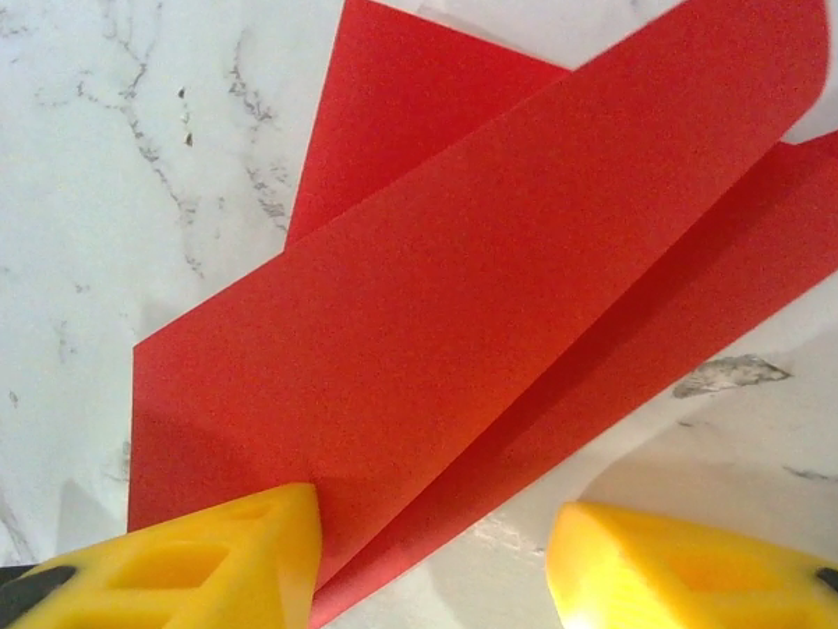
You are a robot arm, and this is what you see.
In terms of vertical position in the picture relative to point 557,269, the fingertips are further down.
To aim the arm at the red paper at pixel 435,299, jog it 0.2 centimeters left and 3.6 centimeters up.
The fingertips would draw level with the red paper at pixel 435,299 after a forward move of 0.9 centimeters.
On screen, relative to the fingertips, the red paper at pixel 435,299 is higher.
